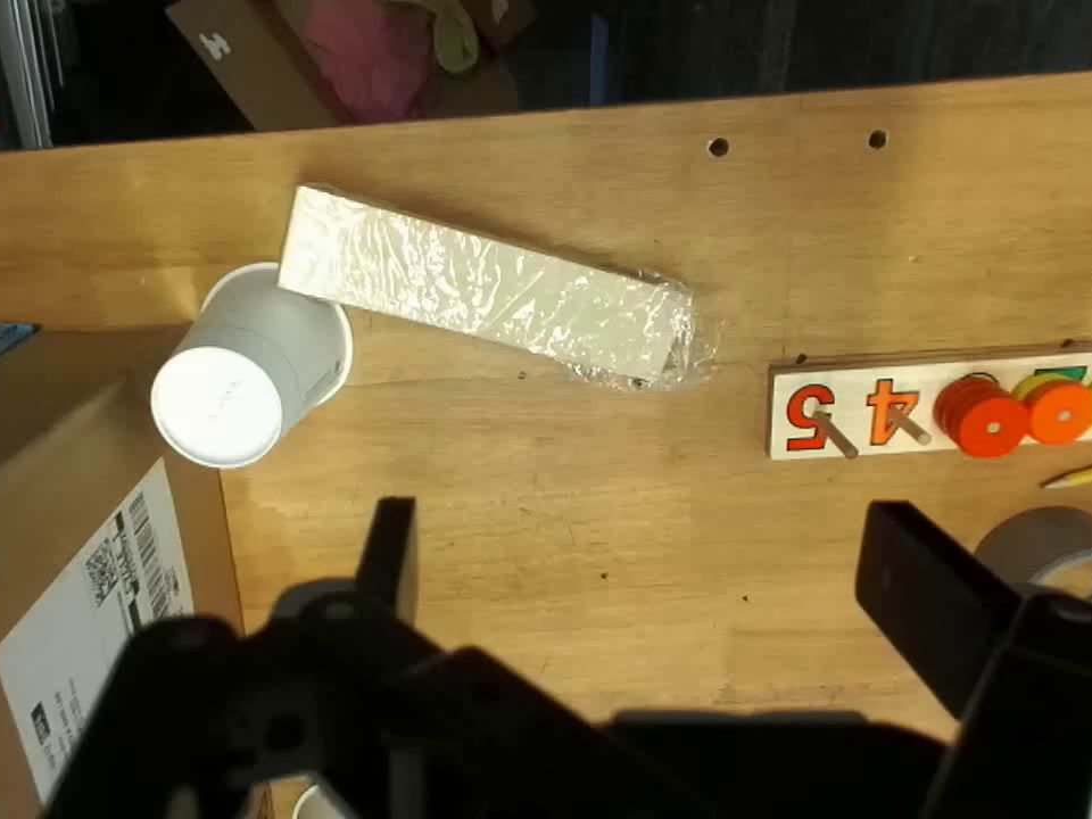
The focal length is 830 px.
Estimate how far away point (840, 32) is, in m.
1.206
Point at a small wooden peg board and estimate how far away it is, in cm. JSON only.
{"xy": [852, 388], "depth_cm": 47.9}
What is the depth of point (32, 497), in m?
0.334
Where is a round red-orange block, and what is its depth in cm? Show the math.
Location: (1059, 402)
Endpoints: (1059, 380), (1059, 444)
Size in pixels = 444 - 380 = 64 px
Real size ~ 3.6 cm
Distance from the camera = focal length * real size / size in pixels = 830 * 3.6 / 64 = 46.7 cm
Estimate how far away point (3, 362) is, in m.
0.439
